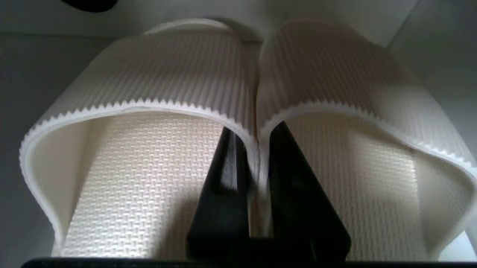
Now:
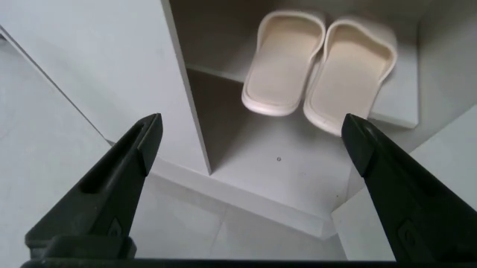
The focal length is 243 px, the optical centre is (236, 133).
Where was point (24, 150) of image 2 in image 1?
out of view
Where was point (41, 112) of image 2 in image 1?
out of view
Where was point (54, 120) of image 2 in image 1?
out of view
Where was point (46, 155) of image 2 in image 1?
out of view
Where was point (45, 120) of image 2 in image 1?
out of view
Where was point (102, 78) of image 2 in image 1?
out of view
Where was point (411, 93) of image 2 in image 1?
out of view
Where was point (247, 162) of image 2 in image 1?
out of view
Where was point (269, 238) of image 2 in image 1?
out of view
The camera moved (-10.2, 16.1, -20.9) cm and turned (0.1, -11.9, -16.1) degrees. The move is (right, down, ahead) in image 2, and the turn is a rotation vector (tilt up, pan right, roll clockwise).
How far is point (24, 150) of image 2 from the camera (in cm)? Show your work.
Same point in image 1: out of view, so can't triangulate
Estimated depth ~ 69.8 cm
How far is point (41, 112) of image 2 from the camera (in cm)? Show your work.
Same point in image 1: out of view, so can't triangulate
Estimated depth ~ 76.7 cm
